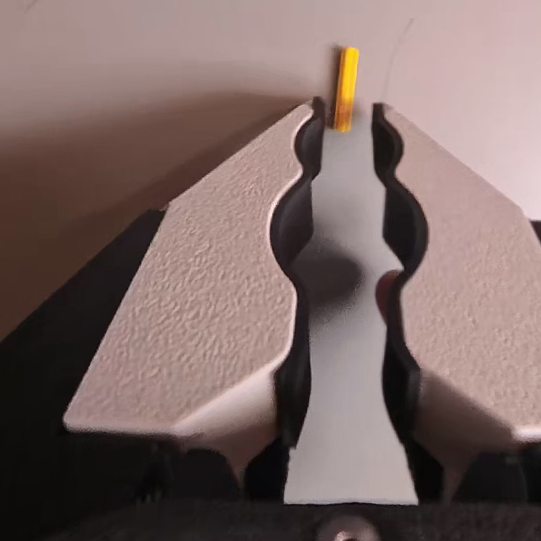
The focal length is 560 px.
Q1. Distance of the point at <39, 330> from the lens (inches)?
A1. 3.3 inches

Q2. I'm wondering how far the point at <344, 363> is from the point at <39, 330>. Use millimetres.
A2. 102 millimetres

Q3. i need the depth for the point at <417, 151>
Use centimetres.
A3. 10.6 centimetres

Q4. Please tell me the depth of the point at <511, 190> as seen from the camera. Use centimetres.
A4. 15.4 centimetres

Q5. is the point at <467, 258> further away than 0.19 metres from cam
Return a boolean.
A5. False

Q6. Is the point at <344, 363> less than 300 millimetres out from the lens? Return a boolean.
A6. True

